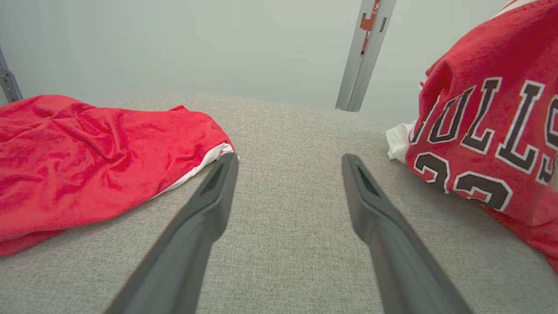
Q1. Let me know the depth of the point at 170,150.
A1. 0.281 meters

Q2. Tell me the distance between the garment at 500,124 and the point at 52,227.
A2. 0.369 meters

Q3. The garment at 500,124 — depth?
A3. 0.223 meters

